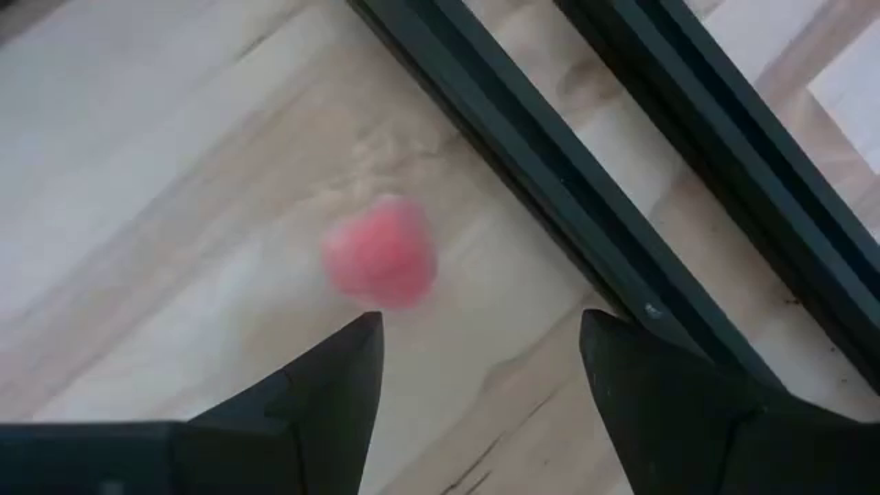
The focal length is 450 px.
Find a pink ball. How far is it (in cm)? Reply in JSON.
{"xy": [377, 248], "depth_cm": 14.5}
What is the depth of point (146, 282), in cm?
13.9
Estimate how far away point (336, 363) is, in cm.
7.5
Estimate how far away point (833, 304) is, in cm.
14.7
